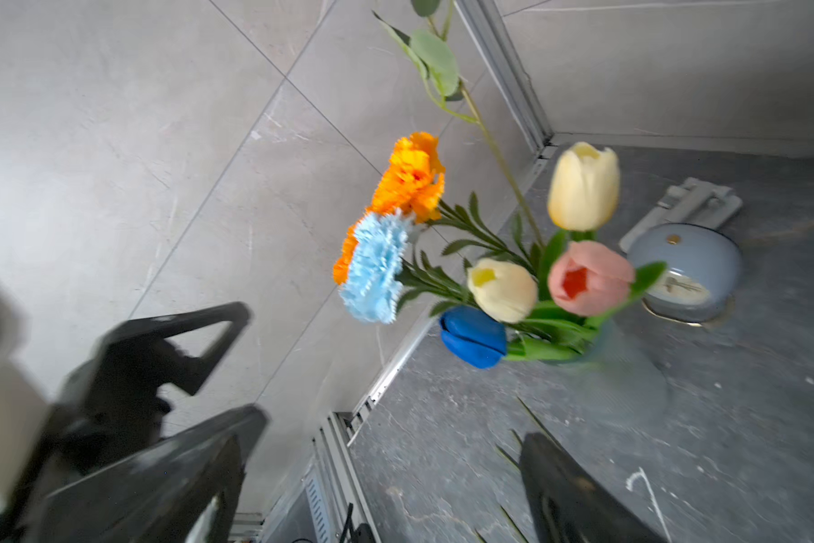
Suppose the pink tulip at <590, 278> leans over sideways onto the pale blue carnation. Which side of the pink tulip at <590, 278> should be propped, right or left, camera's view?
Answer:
left
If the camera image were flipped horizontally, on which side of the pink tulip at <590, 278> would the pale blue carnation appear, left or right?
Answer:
right
